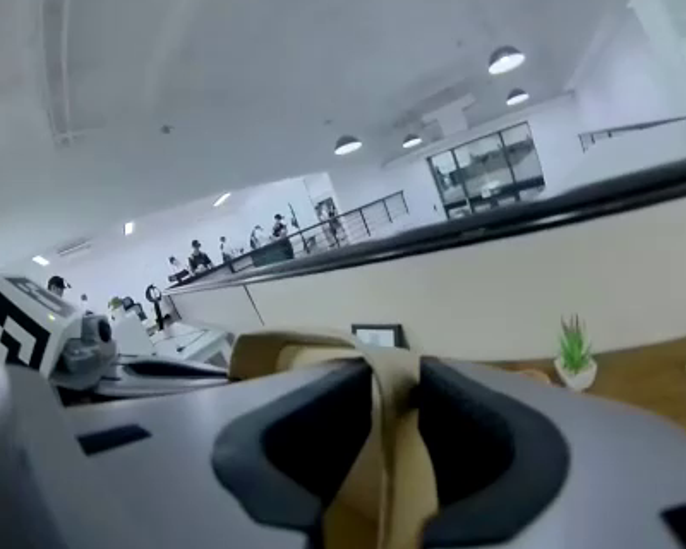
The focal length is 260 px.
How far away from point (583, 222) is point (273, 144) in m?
5.23

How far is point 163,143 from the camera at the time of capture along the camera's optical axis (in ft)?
11.22

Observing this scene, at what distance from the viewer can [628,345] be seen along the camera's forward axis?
29.1 cm

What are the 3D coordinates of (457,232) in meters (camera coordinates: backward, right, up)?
(-0.466, 0.220, 0.078)

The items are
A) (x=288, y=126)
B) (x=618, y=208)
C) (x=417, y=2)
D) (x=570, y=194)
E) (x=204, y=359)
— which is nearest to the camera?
(x=618, y=208)

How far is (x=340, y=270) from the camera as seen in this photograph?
662mm

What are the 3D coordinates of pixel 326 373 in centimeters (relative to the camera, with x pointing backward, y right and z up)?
(-9.6, -0.7, -3.6)

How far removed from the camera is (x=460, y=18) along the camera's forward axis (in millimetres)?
2385

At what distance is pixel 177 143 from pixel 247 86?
1.41m

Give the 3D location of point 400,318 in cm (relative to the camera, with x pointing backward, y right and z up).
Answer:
(-59.7, 13.1, -10.4)

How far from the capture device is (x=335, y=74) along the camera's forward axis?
3535 millimetres

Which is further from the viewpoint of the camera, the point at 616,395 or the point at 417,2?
the point at 417,2

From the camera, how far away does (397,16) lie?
235.3cm

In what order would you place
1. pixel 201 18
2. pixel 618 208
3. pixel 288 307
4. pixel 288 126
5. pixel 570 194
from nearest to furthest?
1. pixel 618 208
2. pixel 570 194
3. pixel 288 307
4. pixel 201 18
5. pixel 288 126

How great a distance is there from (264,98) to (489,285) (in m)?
4.71

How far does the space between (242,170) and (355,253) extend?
4601mm

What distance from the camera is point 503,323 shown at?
1.436 ft

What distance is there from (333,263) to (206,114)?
14.590 feet

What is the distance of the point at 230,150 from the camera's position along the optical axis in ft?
13.62

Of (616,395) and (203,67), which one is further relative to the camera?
(203,67)

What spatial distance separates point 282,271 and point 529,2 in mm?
4957

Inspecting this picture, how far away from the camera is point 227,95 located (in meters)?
3.37

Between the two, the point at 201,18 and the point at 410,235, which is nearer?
the point at 410,235
